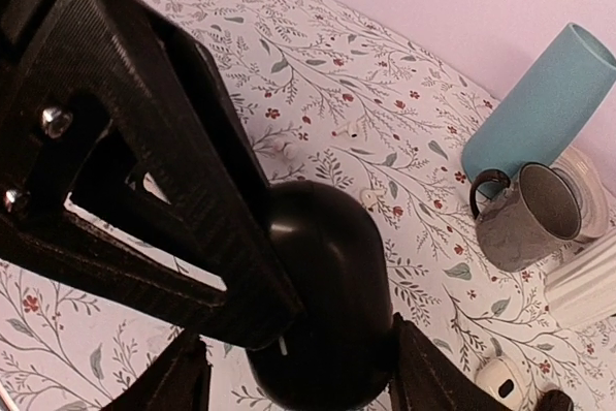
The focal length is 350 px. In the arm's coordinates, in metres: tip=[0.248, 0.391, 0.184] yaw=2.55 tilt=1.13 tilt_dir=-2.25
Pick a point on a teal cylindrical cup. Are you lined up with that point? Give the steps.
Teal cylindrical cup: pixel (543, 114)
Where the gripper would land if it went straight down: (298, 341)
Offset right in the picture ≈ 0.254 m
Offset up in the picture ≈ 0.190 m
Picture right, in the arm's axes = (cos(yaw), sin(yaw)) = (cos(2.55), sin(2.55)) = (-0.830, 0.558)
Picture up, in the arm's axes = (-sin(yaw), cos(yaw)) = (-0.558, -0.830)
Move = offset right × picture right + offset up × picture up = 0.254 × (-0.830, 0.558) + 0.190 × (-0.558, -0.830) = (-0.317, -0.016) m
Goal = tip + move = (0.248, 0.391) + (-0.317, -0.016) = (-0.069, 0.375) m
Length of the move = √((-0.317)² + (-0.016)²) = 0.317 m
Lined up (within 0.02 m)? 0.317 ≥ 0.02, so no
